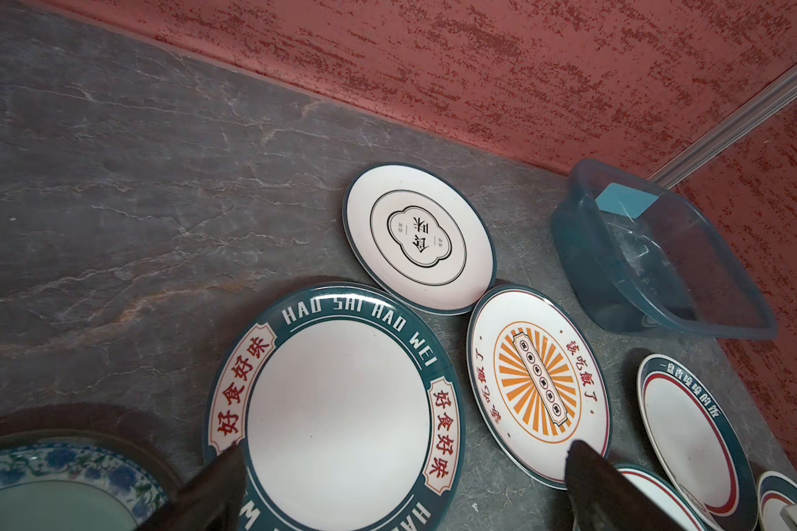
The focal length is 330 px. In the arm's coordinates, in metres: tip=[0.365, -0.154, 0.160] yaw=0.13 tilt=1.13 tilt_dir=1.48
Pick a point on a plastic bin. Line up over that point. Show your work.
Plastic bin: at (598, 268)
Where the gripper would land: (302, 495)
Offset right in the image ≈ 0.308 m
Offset up in the image ≈ 0.221 m
Image right, in the arm's axes = (cos(yaw), sin(yaw)) = (cos(0.13), sin(0.13)) = (0.992, 0.130)
Image up, in the arm's axes = (-sin(yaw), cos(yaw)) = (-0.130, 0.992)
Move = offset right × image right + offset up × image up = 0.308 × (0.992, 0.130) + 0.221 × (-0.130, 0.992) = (0.277, 0.259) m
Goal = tip + move = (0.365, -0.154) + (0.277, 0.259) = (0.642, 0.105) m
Distance to move = √(0.277² + 0.259²) = 0.379 m
Lined up before moving (within 0.02 m)? 0.379 ≥ 0.02, so no
